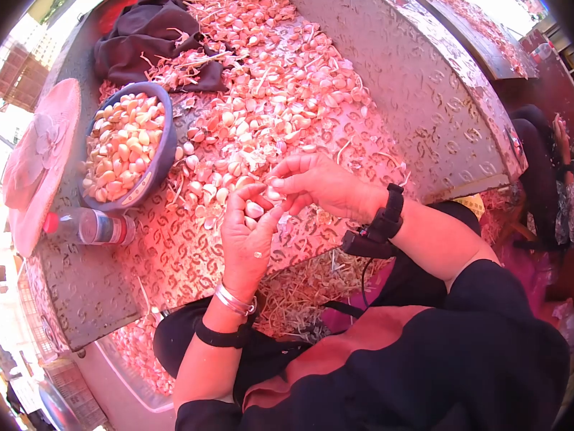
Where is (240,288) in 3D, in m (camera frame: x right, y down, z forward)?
(-0.053, 0.083, 0.238)

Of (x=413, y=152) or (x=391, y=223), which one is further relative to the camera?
(x=413, y=152)

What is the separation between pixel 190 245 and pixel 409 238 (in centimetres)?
37.0

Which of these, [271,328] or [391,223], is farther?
[271,328]

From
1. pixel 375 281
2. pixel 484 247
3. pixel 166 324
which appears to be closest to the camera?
pixel 484 247

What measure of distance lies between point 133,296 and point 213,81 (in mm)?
507

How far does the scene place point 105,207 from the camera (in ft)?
1.003

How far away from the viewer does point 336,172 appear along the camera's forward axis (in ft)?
0.822

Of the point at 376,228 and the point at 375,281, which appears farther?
the point at 375,281

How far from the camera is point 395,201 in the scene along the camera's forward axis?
24.6 centimetres

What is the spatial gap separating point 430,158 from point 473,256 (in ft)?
0.613

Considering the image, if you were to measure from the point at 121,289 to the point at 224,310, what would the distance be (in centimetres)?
32.7

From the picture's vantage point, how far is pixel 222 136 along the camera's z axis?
1.318 feet

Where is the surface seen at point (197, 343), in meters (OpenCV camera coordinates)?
(-0.113, 0.160, 0.229)

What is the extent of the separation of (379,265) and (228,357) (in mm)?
608

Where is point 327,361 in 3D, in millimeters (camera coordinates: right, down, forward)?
(60, 214, 272)

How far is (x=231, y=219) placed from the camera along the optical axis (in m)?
0.246

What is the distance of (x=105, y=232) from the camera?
0.985 ft

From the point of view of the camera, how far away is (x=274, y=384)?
0.272 meters

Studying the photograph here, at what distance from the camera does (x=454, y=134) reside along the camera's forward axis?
0.777 feet

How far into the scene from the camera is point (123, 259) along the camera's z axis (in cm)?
39.4

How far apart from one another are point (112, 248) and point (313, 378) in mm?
480

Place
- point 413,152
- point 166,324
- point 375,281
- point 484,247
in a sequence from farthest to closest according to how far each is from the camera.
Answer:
point 375,281 → point 413,152 → point 166,324 → point 484,247
